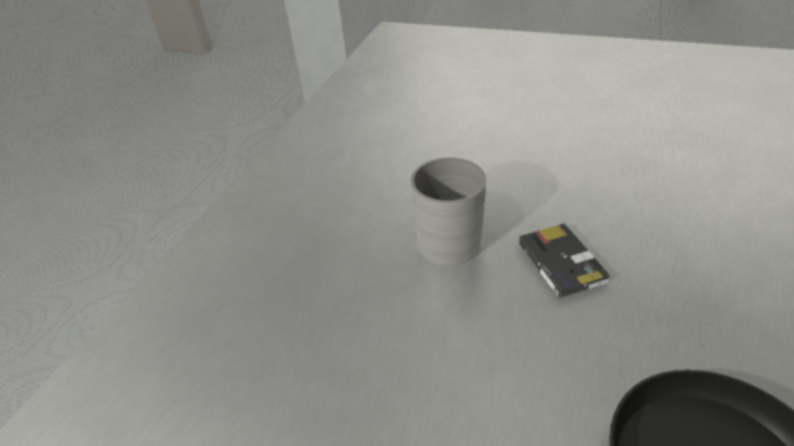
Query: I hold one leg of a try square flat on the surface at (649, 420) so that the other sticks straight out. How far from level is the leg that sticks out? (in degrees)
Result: 90 degrees.
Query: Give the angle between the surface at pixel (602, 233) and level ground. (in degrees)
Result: 0 degrees.
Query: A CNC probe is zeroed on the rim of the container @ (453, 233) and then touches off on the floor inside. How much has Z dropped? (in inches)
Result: 3 in.
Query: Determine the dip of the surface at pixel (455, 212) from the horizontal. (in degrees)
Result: 89 degrees.
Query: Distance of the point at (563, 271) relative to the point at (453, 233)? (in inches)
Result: 4 in.
